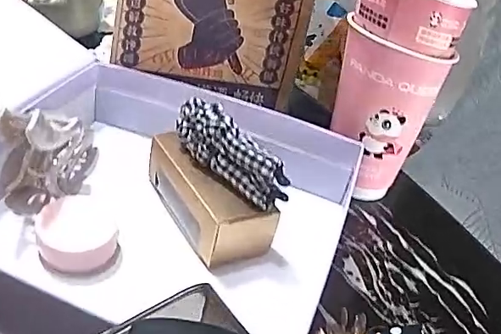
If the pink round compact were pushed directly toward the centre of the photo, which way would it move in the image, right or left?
Right
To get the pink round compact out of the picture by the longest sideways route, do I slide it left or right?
Right
